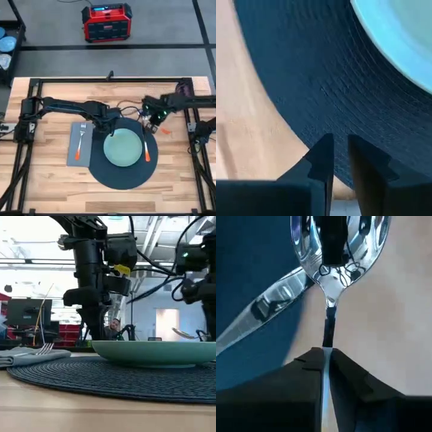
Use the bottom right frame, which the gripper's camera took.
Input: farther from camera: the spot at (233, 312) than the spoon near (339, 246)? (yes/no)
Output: yes
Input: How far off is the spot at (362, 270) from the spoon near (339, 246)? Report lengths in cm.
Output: 1.7
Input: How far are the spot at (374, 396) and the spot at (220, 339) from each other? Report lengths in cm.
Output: 13.6
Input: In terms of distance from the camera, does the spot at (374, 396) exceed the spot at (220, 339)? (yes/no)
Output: no
